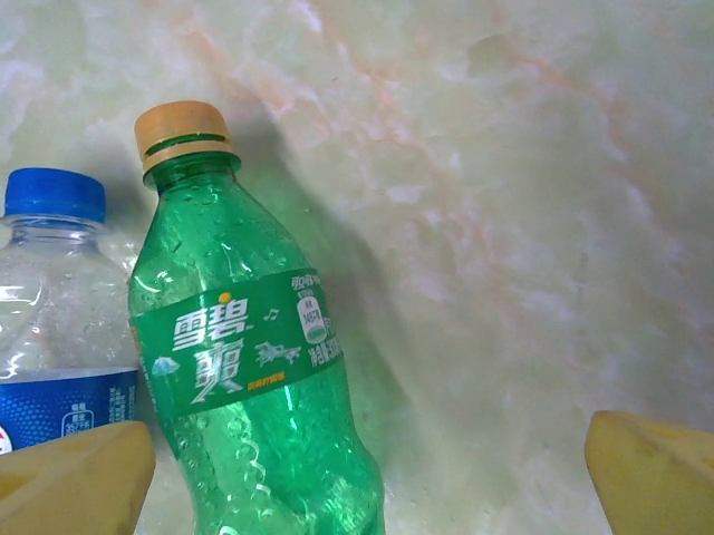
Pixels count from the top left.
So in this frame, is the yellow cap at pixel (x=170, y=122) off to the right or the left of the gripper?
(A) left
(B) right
(A) left
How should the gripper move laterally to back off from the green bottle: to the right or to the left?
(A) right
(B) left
(A) right
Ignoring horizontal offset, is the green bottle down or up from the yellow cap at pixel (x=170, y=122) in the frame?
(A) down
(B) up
(A) down
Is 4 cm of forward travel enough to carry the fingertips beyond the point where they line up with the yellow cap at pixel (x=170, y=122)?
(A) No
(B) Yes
(A) No
